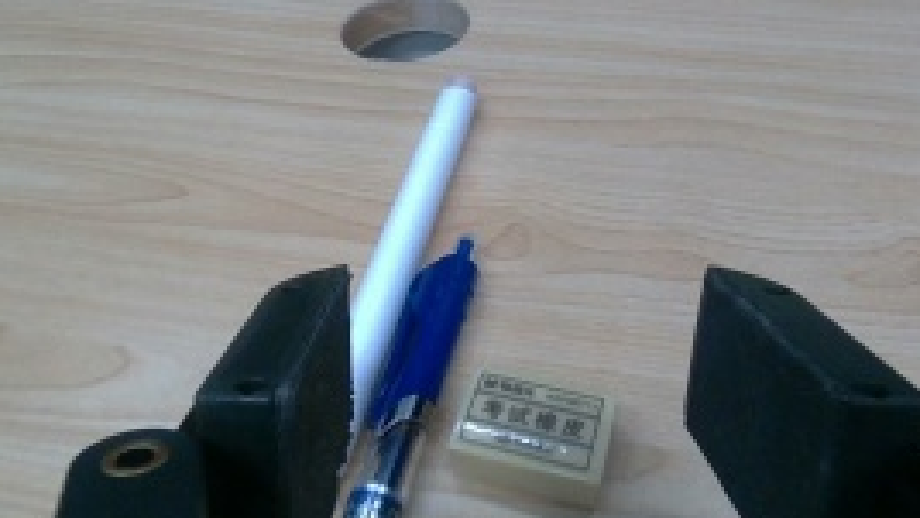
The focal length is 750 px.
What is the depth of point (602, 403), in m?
0.16
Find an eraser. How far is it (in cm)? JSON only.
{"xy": [533, 440], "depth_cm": 15.4}
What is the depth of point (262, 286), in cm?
20.5
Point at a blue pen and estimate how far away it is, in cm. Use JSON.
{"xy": [386, 485], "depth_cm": 15.3}
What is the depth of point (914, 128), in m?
0.22
